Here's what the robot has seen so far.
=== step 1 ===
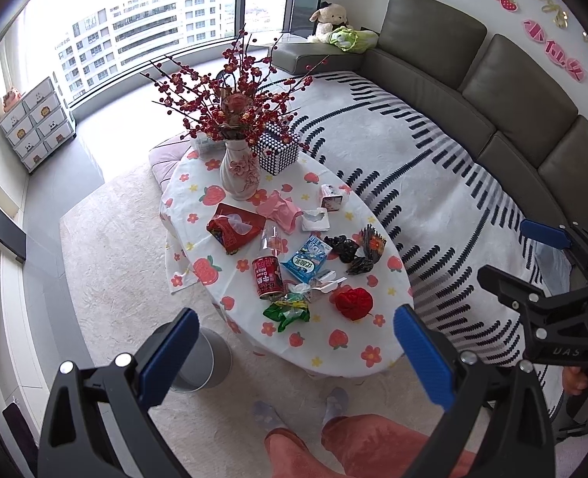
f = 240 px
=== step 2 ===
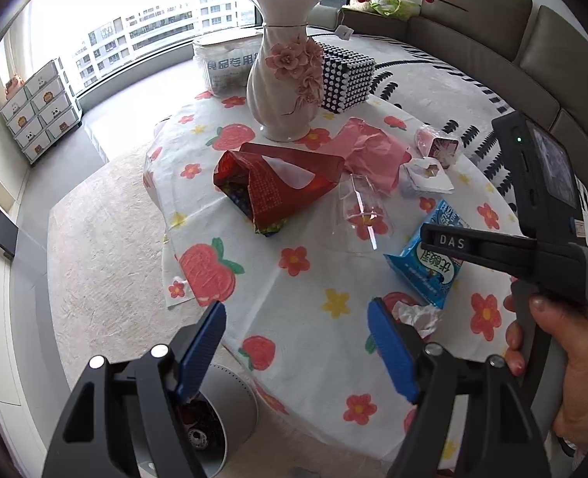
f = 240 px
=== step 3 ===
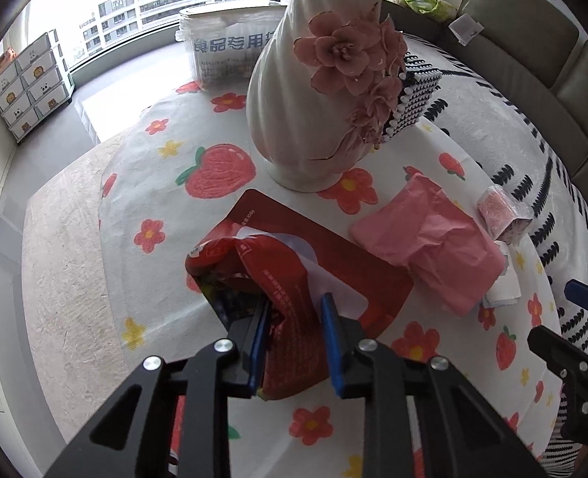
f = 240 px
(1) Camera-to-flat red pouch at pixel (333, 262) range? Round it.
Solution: 17cm
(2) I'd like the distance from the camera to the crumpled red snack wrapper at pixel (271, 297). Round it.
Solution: 10cm
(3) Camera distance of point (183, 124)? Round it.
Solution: 27cm
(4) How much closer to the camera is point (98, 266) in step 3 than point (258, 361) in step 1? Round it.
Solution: 67cm
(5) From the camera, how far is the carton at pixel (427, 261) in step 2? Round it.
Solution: 22cm
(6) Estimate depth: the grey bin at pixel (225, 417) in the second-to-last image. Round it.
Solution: 27cm
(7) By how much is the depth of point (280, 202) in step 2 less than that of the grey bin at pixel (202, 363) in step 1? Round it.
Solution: 52cm
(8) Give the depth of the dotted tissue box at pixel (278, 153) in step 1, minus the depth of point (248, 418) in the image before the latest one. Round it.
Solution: 28cm
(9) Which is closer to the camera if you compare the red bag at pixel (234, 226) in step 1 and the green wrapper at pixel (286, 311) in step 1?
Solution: the green wrapper
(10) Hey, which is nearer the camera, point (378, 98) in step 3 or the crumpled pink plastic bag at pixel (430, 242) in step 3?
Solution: point (378, 98) in step 3
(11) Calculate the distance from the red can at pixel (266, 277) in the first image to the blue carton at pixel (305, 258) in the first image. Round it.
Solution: 11cm
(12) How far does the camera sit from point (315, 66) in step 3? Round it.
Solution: 11cm
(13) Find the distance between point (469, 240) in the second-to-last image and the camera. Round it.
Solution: 12cm
